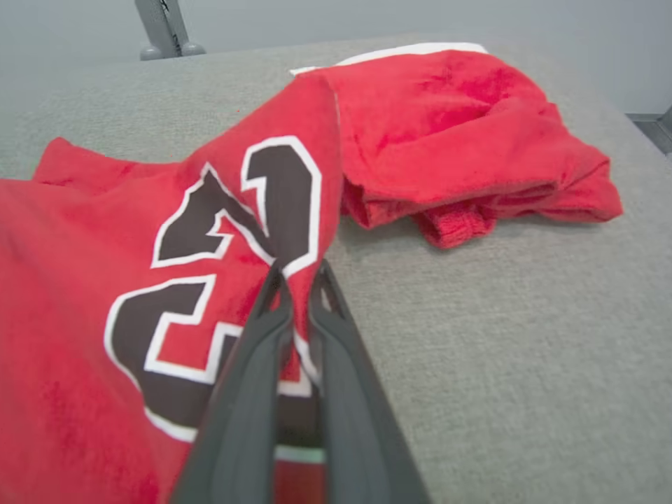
In the comparison between pixel [324, 48] and pixel [68, 181], the closer to the camera is pixel [68, 181].
Pixel [558, 330] is at a depth of 0.167 m.
Of pixel [99, 31] and pixel [475, 241], the one farther from the camera is pixel [99, 31].
The distance between the lens and pixel [556, 240] is 0.194 m.
The range from the camera to pixel [194, 80] is 0.270 m.
